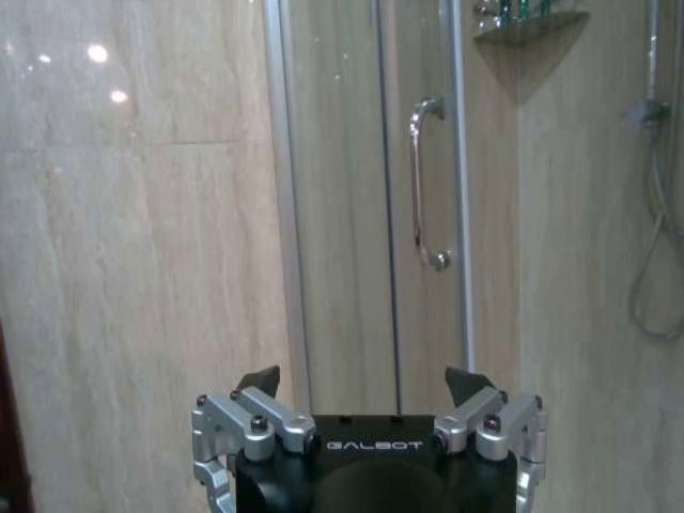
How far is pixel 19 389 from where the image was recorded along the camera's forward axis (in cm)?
58.8

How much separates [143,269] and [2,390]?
0.795 ft

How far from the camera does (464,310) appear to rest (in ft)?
1.317

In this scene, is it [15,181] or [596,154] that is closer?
[15,181]

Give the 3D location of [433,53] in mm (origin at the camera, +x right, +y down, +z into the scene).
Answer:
(98, -180, 402)

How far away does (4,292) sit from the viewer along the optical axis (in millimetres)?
568

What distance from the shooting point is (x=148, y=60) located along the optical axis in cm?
63.8

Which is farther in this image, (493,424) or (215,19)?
(215,19)

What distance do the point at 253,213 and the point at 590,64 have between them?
0.920 meters

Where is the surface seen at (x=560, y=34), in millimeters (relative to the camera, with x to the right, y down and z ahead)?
(603, -485, 993)

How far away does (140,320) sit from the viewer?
0.660 m

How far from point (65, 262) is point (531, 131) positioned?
120.5cm

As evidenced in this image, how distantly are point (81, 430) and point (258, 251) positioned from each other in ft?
1.319

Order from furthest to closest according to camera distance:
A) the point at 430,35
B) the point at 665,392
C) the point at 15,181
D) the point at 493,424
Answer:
the point at 665,392, the point at 15,181, the point at 430,35, the point at 493,424

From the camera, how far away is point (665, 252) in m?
0.823

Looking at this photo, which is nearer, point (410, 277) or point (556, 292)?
point (410, 277)

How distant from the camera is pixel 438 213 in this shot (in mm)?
406

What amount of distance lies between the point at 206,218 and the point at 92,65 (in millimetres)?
267

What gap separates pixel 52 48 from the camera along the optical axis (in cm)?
57.8

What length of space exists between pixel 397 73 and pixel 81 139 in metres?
0.549

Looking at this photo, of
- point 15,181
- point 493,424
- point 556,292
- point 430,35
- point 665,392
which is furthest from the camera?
point 556,292

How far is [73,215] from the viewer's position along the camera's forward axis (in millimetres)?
600

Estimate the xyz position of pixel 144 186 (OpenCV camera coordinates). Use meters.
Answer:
(-0.378, -0.106, 0.646)
